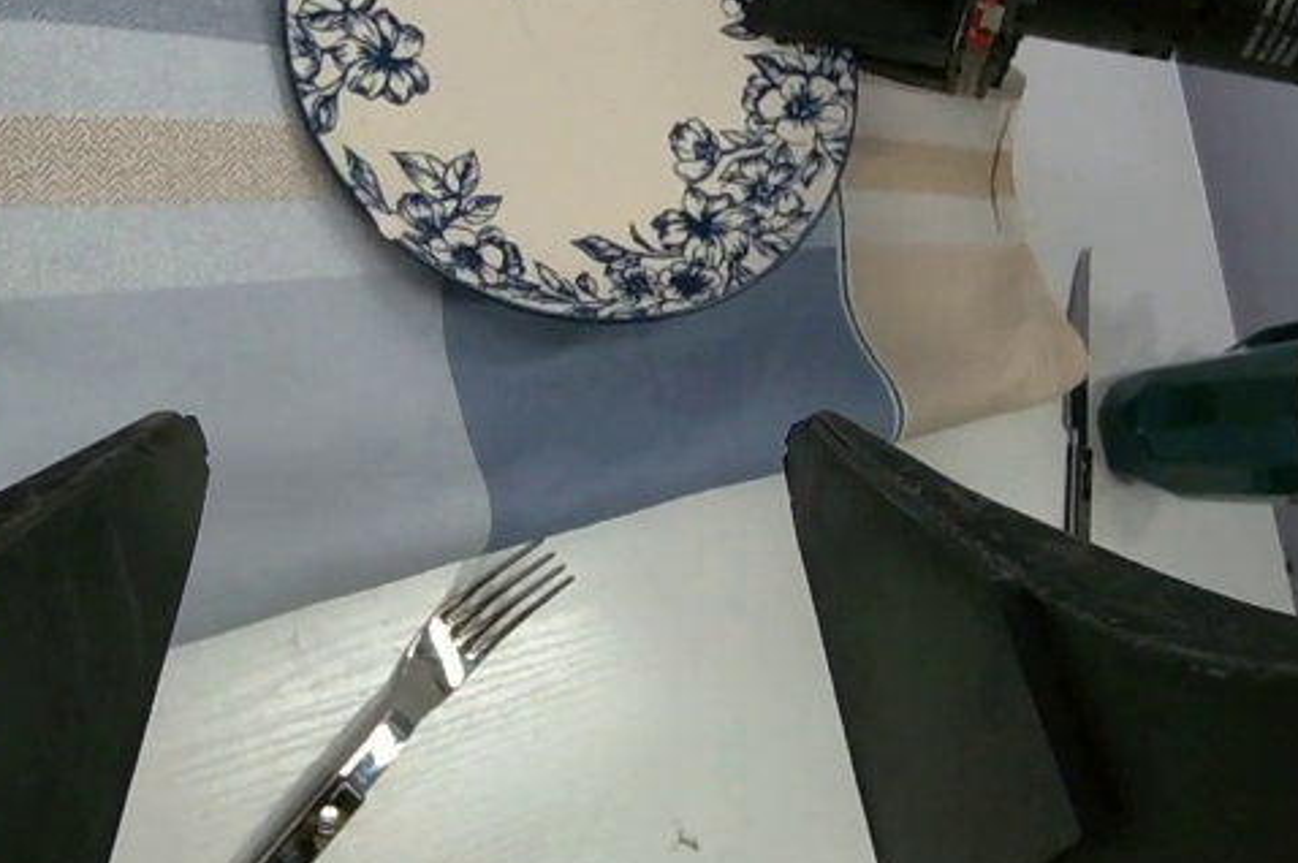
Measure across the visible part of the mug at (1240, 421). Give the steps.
Real span: about 8.1 cm
Edges: (1240, 343), (1240, 497)
Apparent span = 497 - 343 = 154 px
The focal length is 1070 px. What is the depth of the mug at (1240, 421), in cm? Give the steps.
Depth = focal length * real span / apparent span = 1070 * 8.1 / 154 = 56.3 cm
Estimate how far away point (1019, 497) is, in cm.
55.1
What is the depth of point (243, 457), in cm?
32.5
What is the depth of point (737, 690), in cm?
43.0
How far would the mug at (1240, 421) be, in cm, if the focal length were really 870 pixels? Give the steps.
Depth = focal length * real span / apparent span = 870 * 8.1 / 154 = 45.8 cm
